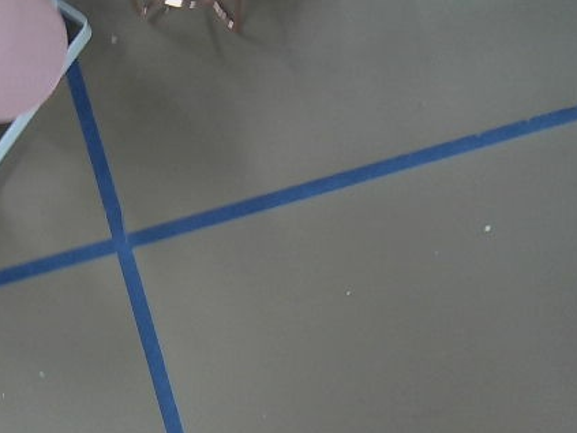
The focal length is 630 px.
So how far away from us is the spot at 453,286 in this picture?
(A) 16 inches
(B) 8 inches
(A)

i need the depth for the spot at 86,340
(A) 9 inches
(B) 15 inches
(C) 23 inches
(B)

I need the actual distance from the spot at 206,261 to the spot at 453,286, not the on-screen one.
(A) 10 inches
(B) 4 inches
(C) 6 inches
(D) 15 inches
(C)

